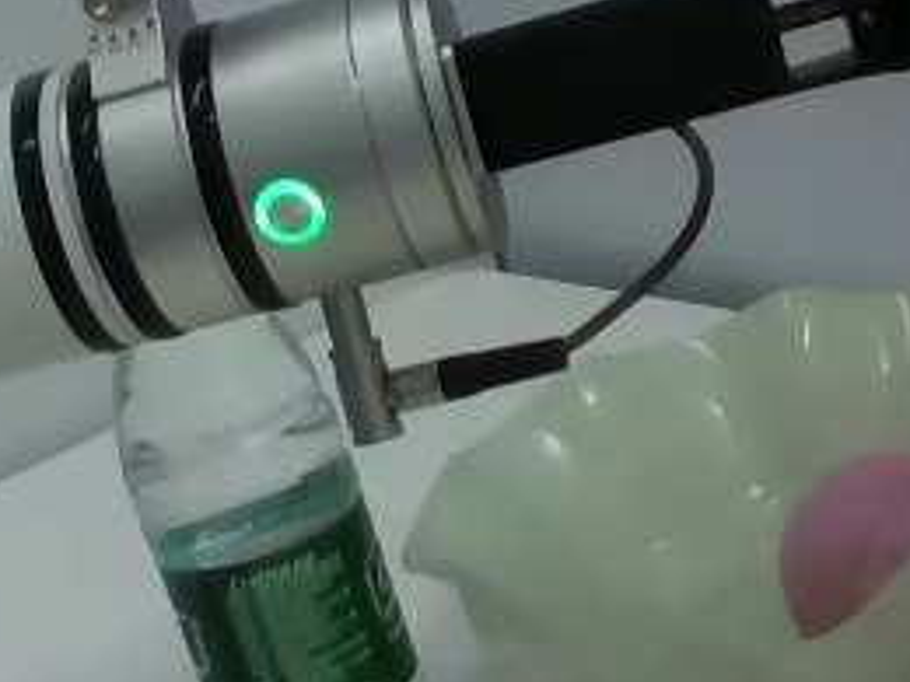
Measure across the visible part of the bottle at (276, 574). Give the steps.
Real size: about 5.6 cm
Endpoints: (176, 608), (375, 541)
Size in the image = sqrt((375 - 176)^2 + (608 - 541)^2) = 210 px
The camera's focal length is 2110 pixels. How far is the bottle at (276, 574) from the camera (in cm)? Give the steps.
Distance from the camera = focal length * real size / size in the image = 2110 * 5.6 / 210 = 56.3 cm
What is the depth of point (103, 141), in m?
0.410
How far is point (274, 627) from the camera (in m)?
0.550
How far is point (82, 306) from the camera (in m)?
0.418
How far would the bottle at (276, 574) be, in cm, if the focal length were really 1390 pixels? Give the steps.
Distance from the camera = focal length * real size / size in the image = 1390 * 5.6 / 210 = 37.1 cm
